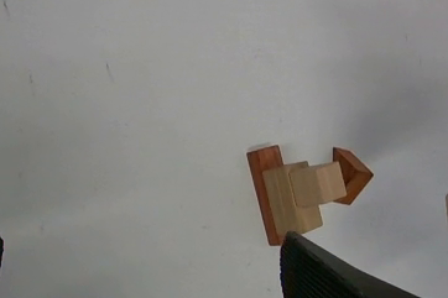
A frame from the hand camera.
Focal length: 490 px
the small tan cube seen at (x=319, y=183) grip opening (metres) = 0.041
the small tan cube seen at (x=319, y=183) depth estimate (metres) = 0.387
